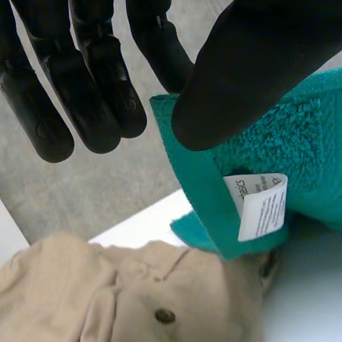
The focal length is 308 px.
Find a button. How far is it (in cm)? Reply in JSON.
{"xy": [165, 315], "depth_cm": 23.5}
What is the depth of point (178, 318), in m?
0.234
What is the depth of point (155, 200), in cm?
63.8
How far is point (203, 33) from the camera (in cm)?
60.2
